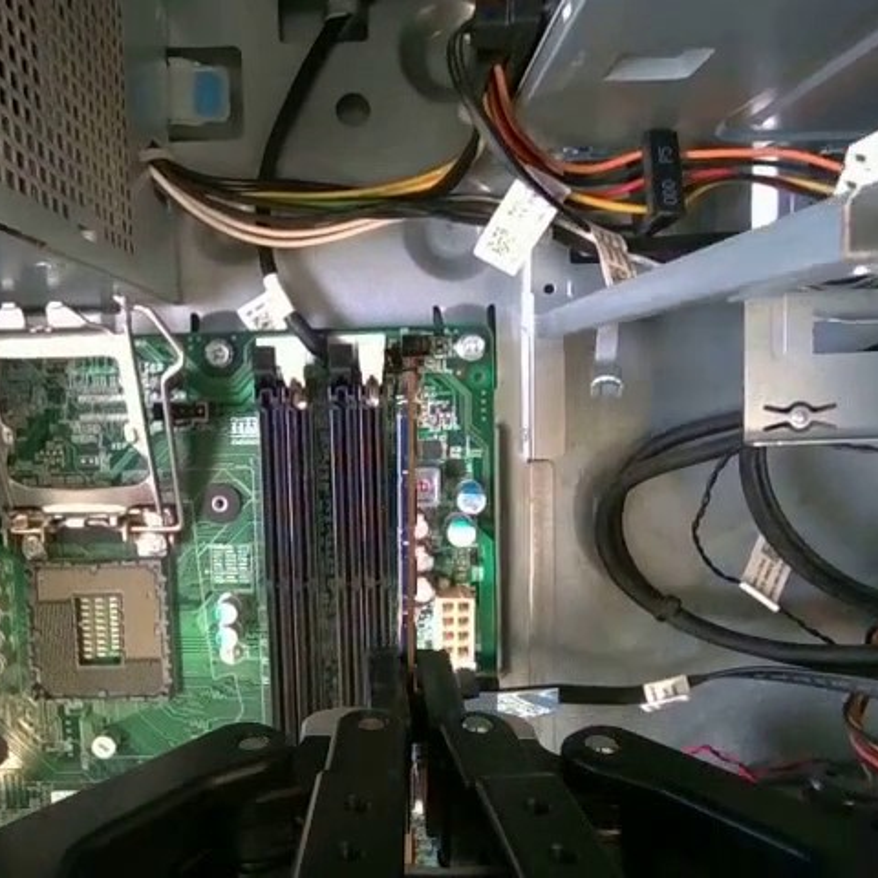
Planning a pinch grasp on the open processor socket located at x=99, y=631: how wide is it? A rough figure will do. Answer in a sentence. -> To grasp the open processor socket located at x=99, y=631, the gripper must open about 39 mm.
